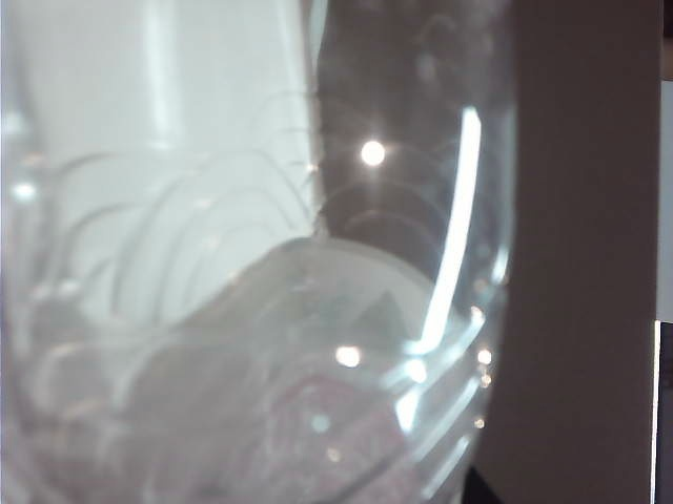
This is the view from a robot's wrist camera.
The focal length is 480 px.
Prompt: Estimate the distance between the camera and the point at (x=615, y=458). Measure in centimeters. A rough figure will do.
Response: 35 cm

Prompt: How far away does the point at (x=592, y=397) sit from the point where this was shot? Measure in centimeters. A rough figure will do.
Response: 36 cm

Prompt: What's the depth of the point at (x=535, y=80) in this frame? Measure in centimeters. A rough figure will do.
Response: 43 cm

